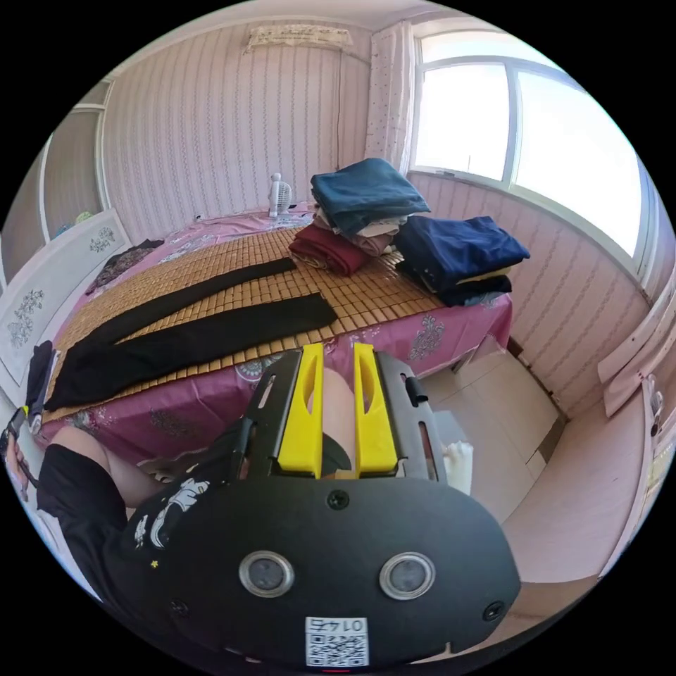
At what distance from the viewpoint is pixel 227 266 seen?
2.237 ft

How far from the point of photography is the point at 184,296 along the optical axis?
52.4cm

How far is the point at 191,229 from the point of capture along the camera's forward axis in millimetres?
1356

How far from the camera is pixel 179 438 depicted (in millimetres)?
387

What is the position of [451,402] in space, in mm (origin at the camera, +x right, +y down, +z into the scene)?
(584, 306, 918)

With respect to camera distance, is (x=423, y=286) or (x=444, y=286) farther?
(x=423, y=286)

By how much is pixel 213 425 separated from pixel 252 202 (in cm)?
231.3

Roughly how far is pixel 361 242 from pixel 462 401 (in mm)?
933

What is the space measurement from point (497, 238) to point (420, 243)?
0.276 meters

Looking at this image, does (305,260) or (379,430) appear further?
(305,260)

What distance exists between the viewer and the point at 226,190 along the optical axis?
1516 mm

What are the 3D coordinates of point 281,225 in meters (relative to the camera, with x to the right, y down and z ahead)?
(-0.376, -0.753, 1.093)

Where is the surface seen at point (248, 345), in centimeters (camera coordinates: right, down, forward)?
(-19.1, 0.2, 38.3)

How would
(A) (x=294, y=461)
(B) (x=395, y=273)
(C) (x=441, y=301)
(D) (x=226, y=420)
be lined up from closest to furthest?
1. (A) (x=294, y=461)
2. (D) (x=226, y=420)
3. (C) (x=441, y=301)
4. (B) (x=395, y=273)

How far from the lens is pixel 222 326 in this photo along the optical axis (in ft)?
1.369

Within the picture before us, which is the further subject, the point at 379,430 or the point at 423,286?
the point at 423,286

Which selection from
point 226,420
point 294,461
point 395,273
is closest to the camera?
point 294,461

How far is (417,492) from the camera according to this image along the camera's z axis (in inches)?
1.73

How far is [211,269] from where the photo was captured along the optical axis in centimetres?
67.7

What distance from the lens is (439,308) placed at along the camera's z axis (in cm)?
49.4

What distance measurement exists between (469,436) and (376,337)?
0.789m

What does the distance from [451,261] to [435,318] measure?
15.8 centimetres

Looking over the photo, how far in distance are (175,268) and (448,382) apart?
156.2 cm
